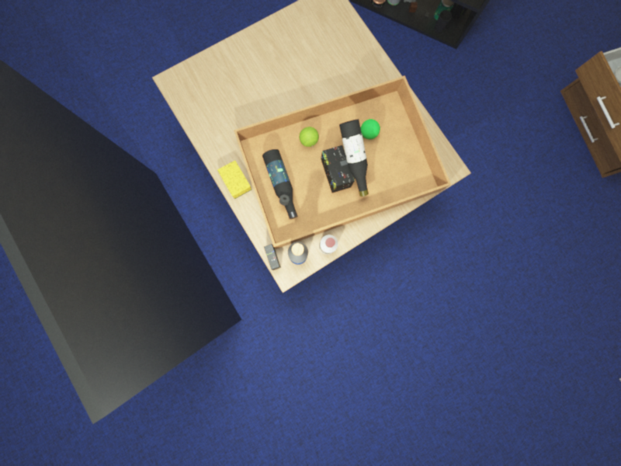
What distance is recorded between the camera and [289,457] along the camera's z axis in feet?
5.014

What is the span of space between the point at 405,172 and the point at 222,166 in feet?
2.061

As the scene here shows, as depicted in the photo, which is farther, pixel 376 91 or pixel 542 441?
pixel 542 441

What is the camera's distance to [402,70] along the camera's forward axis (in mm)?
1839

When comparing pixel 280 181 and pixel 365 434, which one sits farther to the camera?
pixel 365 434

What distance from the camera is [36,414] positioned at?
1.519 meters

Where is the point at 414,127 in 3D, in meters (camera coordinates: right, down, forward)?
(0.363, -0.366, 1.107)

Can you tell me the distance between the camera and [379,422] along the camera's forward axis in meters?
1.563

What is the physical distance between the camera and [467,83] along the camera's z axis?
6.040ft

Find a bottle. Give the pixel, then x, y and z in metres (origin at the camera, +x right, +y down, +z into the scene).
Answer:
(279, 179), at (-0.098, -0.173, 1.017)

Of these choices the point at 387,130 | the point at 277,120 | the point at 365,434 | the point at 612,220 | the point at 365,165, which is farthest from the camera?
the point at 612,220

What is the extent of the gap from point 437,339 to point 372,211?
38.95 inches

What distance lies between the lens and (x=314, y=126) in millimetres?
1110

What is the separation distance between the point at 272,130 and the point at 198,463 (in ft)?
5.106

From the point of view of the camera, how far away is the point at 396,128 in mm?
1119

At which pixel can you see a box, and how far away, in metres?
[272, 257], 0.961 metres

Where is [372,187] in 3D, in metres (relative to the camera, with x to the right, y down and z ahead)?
(0.211, -0.155, 1.086)

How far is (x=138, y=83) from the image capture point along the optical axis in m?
1.775

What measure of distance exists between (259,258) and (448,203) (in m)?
1.061
